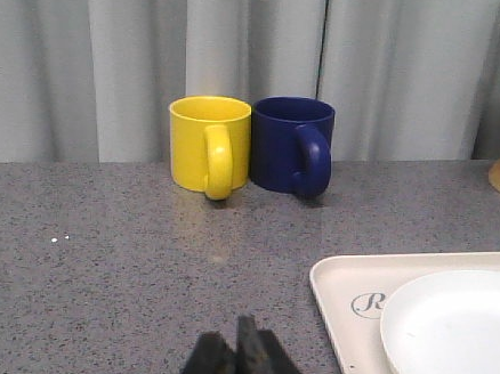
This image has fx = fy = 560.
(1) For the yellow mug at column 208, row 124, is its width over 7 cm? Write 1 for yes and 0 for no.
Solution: 1
